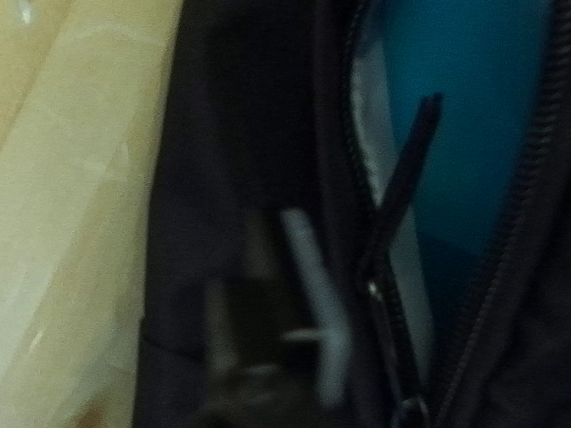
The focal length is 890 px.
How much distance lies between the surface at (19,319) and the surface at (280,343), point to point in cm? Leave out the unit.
9.7

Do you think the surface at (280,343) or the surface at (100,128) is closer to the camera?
surface at (280,343)

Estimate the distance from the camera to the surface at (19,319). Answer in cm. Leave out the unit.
20.2

